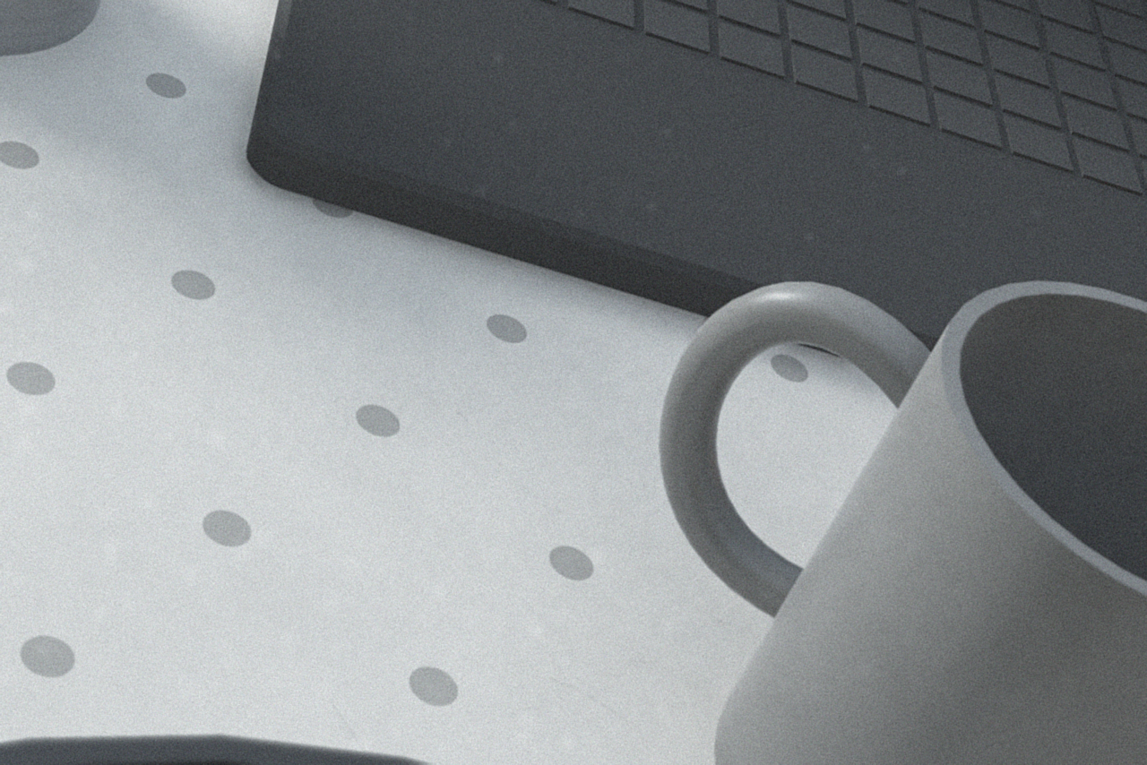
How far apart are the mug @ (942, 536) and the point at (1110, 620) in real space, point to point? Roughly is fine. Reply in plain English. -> Looks like 3cm.
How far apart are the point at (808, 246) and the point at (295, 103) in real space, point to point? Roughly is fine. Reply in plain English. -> Looks like 11cm.
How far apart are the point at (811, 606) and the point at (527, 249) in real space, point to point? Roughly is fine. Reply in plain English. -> Looks like 13cm.
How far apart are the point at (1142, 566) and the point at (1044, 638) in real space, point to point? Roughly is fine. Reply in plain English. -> Looks like 8cm.
